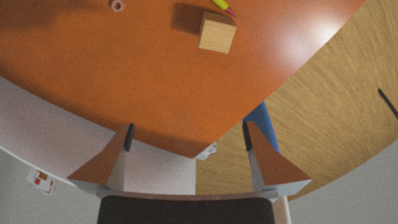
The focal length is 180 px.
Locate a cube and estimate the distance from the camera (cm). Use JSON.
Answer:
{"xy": [216, 32], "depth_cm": 20.0}

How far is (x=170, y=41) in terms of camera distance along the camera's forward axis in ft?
0.81

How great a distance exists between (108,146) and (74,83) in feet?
0.86

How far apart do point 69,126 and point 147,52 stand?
0.26 m

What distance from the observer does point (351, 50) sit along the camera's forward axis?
1078 mm

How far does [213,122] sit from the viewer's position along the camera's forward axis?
0.37 metres

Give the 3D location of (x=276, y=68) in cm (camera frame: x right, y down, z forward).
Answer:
(12.6, -7.0, 27.6)

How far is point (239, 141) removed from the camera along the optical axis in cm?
195.2

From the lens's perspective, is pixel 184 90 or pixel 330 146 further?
pixel 330 146

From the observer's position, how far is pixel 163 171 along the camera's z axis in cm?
41.7

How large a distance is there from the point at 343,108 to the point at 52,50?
7.397 ft

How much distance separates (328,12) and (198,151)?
405 mm

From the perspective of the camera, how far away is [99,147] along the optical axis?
0.36 meters

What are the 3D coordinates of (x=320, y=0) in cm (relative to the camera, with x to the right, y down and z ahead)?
(17.0, -15.7, 18.5)

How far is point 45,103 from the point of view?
32.5 cm

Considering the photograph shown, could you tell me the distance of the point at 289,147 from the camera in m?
2.06

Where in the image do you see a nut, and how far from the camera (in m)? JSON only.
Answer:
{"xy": [115, 6], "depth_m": 0.200}

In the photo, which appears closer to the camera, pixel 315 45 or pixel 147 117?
pixel 315 45

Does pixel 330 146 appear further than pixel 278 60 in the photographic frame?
Yes
